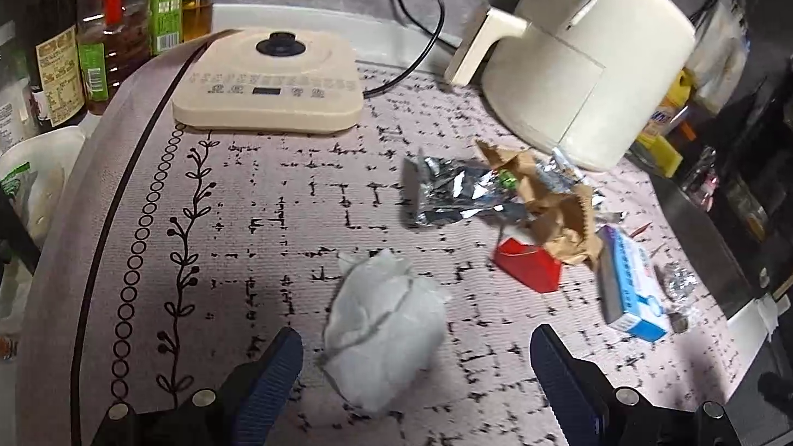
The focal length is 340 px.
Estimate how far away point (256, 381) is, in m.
0.076
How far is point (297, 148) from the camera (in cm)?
25.0
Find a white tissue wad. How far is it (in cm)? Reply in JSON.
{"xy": [385, 330], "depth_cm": 16.9}
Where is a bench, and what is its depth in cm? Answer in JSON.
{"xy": [284, 229], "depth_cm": 19.9}
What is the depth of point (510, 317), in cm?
21.0
